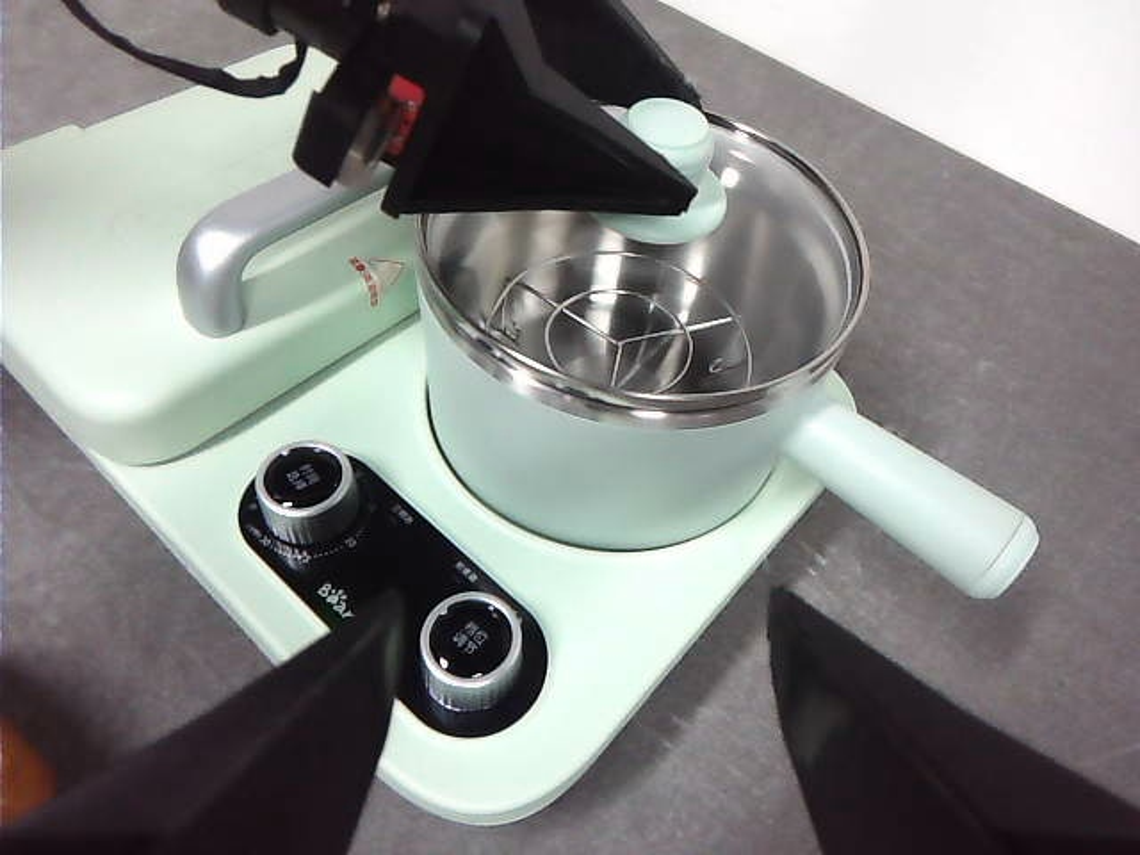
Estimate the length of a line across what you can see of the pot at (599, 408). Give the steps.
Actual size ≈ 15.1 cm
Edges: (709, 528), (758, 134)
Apparent size = √((758 - 709)² + (528 - 134)²) = 397 px
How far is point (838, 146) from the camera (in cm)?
58.7
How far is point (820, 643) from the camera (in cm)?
10.2
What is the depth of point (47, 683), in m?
0.306
